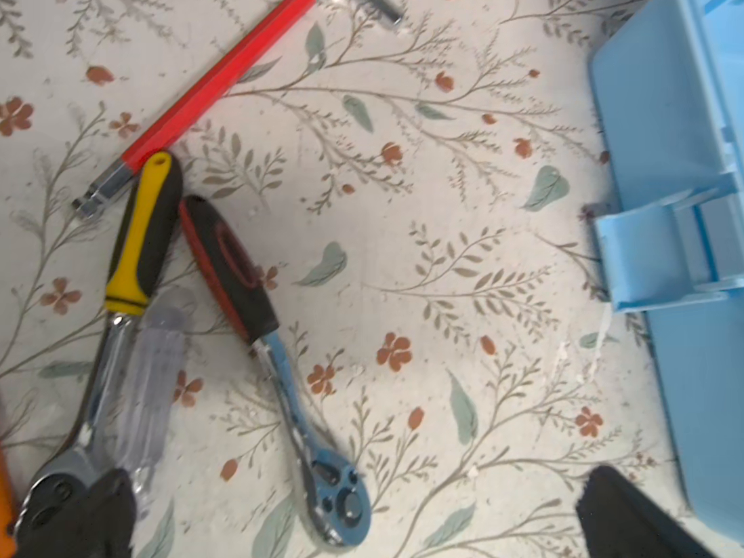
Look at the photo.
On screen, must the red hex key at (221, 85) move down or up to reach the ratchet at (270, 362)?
down
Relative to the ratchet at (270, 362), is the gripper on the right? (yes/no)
yes
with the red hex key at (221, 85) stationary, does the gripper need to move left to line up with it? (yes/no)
yes
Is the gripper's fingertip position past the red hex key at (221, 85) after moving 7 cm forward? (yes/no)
no
